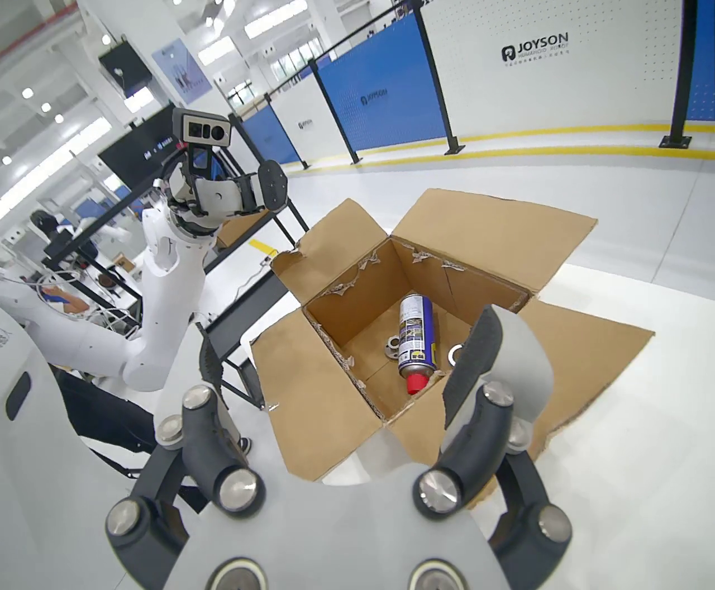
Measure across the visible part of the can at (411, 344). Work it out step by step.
Real span: about 6.4 cm
Edge pixels: (398, 345), (435, 343)
Span in pixels = sqrt((435 - 398)^2 + (345 - 343)^2) = 37 px
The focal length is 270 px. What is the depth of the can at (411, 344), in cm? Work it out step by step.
Distance = focal length * real span / span in pixels = 270 * 6.4 / 37 = 46.7 cm
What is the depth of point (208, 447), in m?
0.07
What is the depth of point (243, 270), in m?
2.47
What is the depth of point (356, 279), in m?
0.56
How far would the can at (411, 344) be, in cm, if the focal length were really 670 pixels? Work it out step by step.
Distance = focal length * real span / span in pixels = 670 * 6.4 / 37 = 115.9 cm
